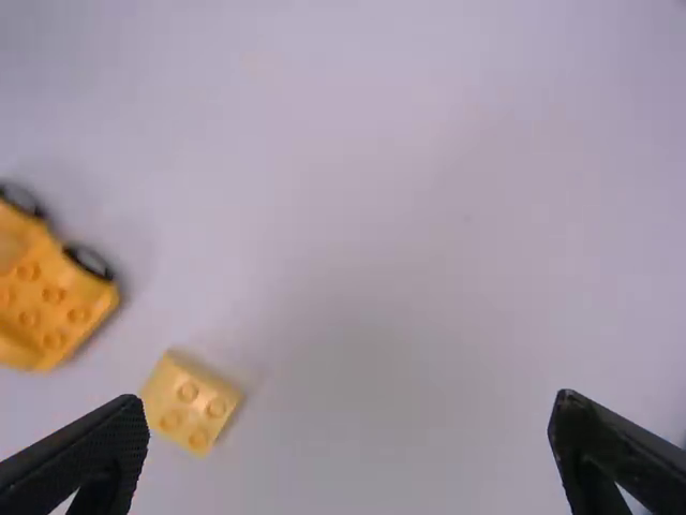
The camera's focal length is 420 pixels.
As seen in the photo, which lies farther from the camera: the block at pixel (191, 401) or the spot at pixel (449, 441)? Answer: spot at pixel (449, 441)
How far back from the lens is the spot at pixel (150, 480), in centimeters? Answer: 21.9
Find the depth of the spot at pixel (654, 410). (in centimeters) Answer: 24.6
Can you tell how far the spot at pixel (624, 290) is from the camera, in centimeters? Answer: 25.0
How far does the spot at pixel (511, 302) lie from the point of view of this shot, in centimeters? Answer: 24.2
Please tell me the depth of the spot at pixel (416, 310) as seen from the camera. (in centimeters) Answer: 23.7
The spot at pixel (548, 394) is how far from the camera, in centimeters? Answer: 24.1
